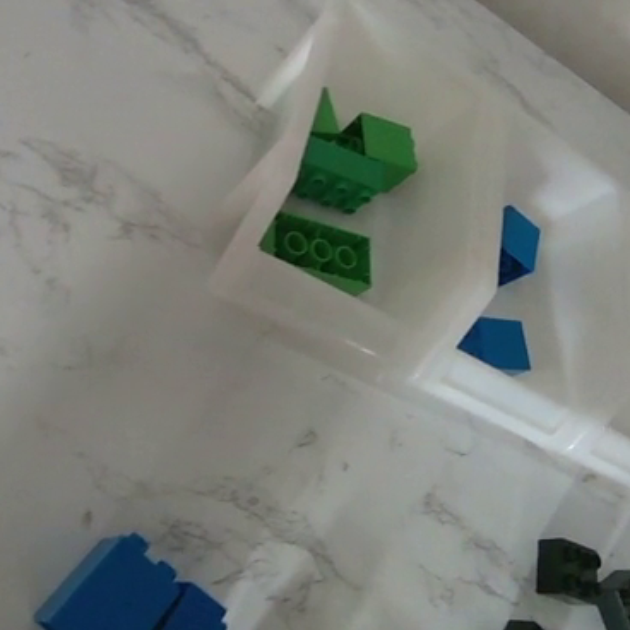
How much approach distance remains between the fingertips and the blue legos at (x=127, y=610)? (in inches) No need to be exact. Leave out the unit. 3
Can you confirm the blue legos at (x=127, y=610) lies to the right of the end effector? no
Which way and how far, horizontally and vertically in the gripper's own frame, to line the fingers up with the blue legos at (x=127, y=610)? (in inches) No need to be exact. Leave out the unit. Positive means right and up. -3, -6
